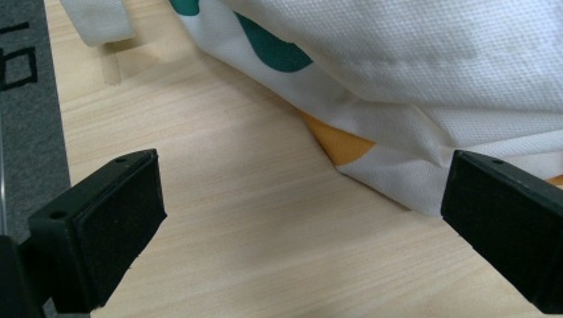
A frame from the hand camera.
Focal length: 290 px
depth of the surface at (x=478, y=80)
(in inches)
The depth is 2.8 in.

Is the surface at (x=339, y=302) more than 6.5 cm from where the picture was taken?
yep

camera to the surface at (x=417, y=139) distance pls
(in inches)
About 4.2 in.

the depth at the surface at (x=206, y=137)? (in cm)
Somewhere near 15.8 cm.

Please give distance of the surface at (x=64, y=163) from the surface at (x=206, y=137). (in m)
Somewhere around 0.884 m.

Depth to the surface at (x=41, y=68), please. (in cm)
It's about 88.6 cm away.

